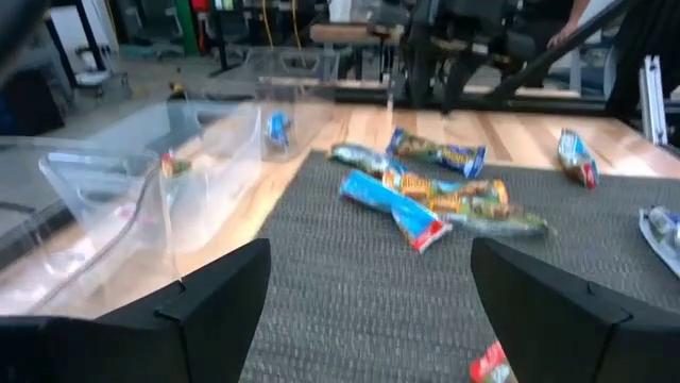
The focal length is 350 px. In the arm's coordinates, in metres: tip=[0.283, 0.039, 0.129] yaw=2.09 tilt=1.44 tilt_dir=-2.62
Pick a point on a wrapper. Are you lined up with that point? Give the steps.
Wrapper: at (461, 159)
Spot straight below the gripper: below the image
Offset right in the image ≈ 0.141 m
Offset up in the image ≈ 0.326 m
Image right, in the arm's axes = (cos(yaw), sin(yaw)) = (cos(2.09), sin(2.09)) = (-0.496, 0.868)
Image up, in the arm's axes = (-sin(yaw), cos(yaw)) = (-0.868, -0.496)
Move = offset right · image right + offset up · image up = 0.141 · (-0.496, 0.868) + 0.326 · (-0.868, -0.496) = (-0.353, -0.039) m
New position = tip + move = (0.283, 0.039) + (-0.353, -0.039) = (-0.070, 0.000) m
Length of the move = √((-0.353)² + (-0.039)²) = 0.355 m
Lined up (within 0.02 m)? 0.355 ≥ 0.02, so no
